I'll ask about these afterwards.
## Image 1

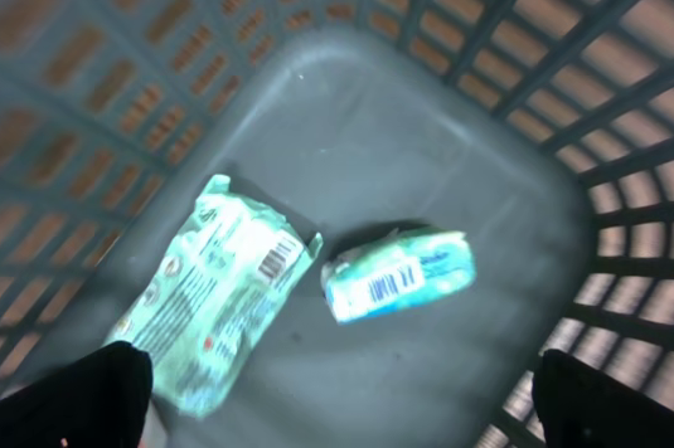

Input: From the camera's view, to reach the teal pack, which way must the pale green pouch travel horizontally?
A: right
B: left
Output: A: right
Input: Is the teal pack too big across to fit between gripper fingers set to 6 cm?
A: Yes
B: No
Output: B: No
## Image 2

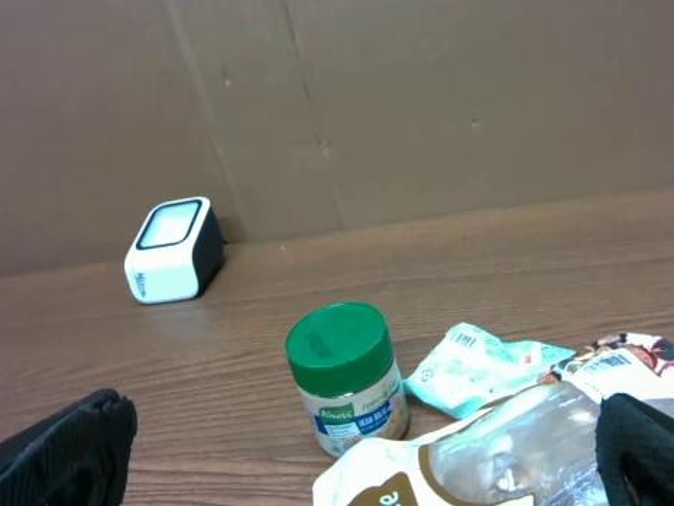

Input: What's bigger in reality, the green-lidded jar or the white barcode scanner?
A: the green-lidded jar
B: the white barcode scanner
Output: B: the white barcode scanner
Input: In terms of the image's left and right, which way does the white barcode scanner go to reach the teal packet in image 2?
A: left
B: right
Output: B: right
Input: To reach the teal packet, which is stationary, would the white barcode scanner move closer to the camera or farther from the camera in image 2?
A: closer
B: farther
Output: A: closer
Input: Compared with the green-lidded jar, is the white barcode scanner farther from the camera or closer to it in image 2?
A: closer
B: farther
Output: B: farther
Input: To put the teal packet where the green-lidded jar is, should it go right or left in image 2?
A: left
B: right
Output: A: left
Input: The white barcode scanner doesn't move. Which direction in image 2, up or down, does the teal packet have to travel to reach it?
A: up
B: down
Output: A: up
